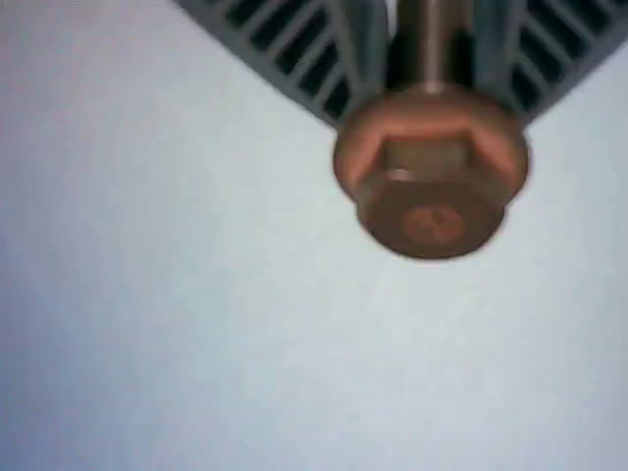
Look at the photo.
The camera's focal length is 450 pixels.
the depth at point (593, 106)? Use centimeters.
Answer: Maybe 22.1 cm.
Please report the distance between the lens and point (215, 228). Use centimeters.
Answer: Estimated at 24.9 cm.
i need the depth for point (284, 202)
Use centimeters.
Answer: I'd say 24.3 cm.
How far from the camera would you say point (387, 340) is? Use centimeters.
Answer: Close to 25.9 cm.
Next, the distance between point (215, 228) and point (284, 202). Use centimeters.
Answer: My estimate is 4.1 cm.
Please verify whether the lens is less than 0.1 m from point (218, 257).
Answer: no
